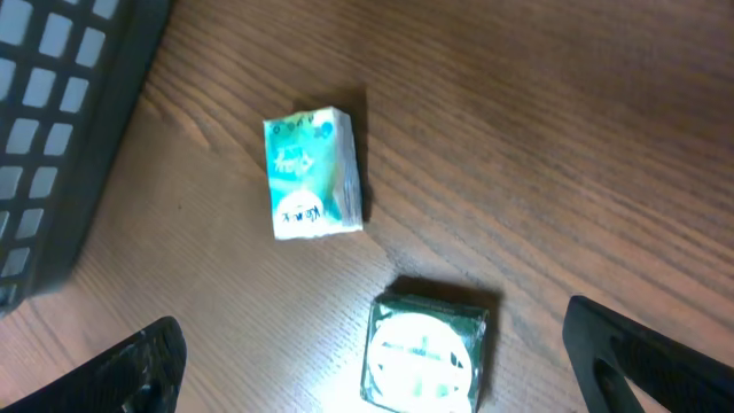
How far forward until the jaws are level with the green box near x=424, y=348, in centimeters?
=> 7.7 centimeters
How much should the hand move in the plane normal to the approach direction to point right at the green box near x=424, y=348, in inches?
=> 1.3 inches right, then 3.2 inches down
